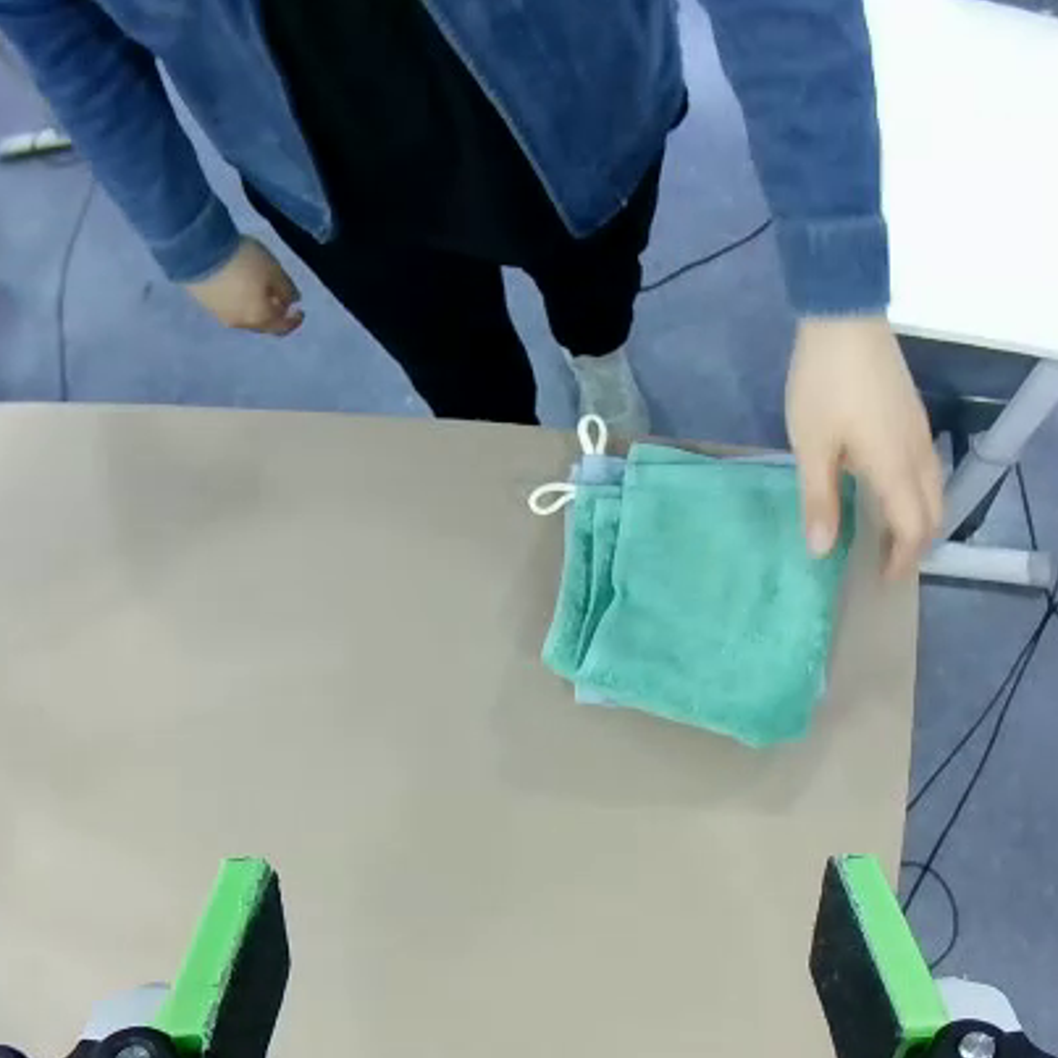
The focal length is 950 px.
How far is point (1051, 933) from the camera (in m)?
1.36
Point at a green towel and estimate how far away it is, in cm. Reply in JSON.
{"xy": [710, 610], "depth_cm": 61.9}
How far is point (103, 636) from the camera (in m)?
0.70
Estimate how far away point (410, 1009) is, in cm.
61.5
